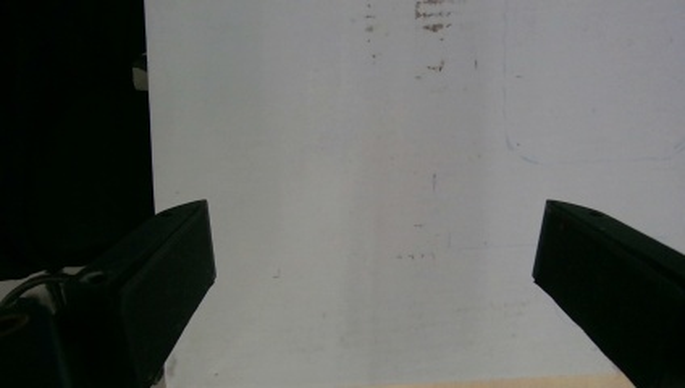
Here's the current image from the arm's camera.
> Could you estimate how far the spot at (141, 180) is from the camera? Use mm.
422
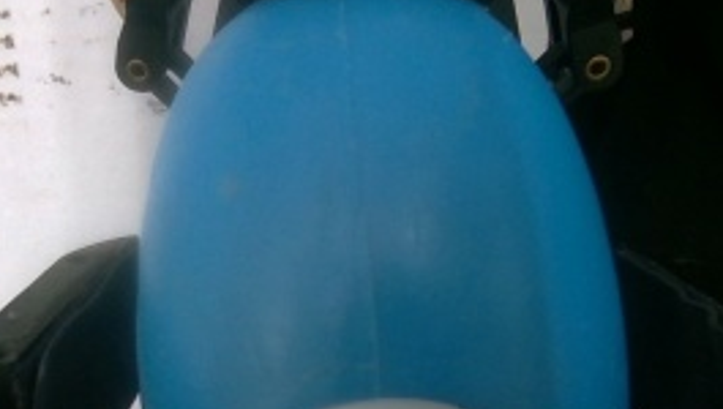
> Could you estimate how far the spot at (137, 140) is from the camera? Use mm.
255
